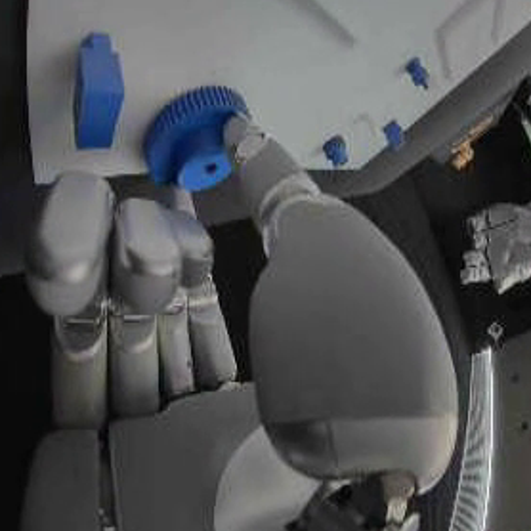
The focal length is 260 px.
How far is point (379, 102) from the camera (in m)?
0.20
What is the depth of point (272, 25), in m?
0.10
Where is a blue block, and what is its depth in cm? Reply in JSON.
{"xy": [98, 92], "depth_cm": 6.2}
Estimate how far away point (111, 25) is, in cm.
6.9
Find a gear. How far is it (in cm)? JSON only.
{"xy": [191, 136], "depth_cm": 11.7}
